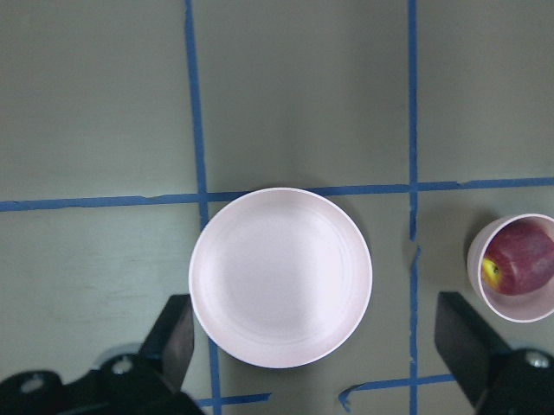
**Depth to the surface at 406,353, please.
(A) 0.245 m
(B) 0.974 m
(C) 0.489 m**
C

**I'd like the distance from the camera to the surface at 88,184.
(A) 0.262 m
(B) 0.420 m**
B

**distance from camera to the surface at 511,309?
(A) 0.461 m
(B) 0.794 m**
A

